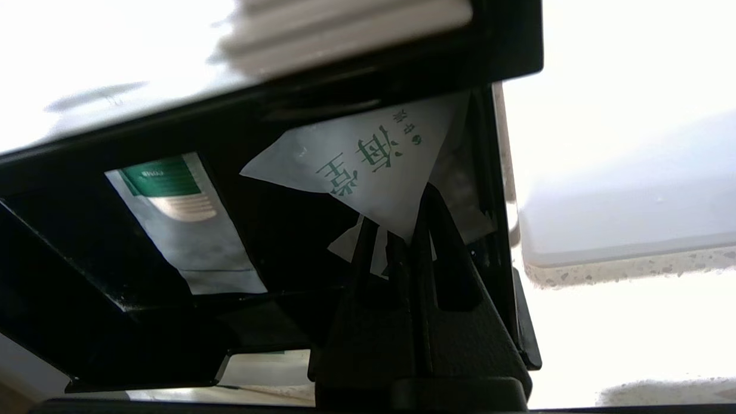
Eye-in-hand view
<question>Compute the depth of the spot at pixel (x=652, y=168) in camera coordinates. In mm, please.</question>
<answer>146 millimetres.</answer>
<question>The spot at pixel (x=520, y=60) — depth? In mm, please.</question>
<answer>62 millimetres.</answer>
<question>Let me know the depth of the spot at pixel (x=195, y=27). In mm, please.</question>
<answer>65 millimetres.</answer>
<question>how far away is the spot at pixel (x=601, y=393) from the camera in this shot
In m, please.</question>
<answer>0.247 metres.</answer>
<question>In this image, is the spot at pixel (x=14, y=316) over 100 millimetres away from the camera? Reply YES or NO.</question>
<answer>YES.</answer>
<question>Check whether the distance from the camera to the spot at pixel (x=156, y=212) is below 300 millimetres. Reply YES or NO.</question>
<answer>YES.</answer>
